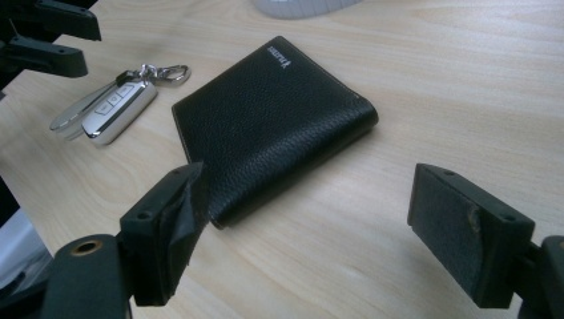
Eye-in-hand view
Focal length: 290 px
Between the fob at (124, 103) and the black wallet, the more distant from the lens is the fob.
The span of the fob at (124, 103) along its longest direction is 0.06 m.
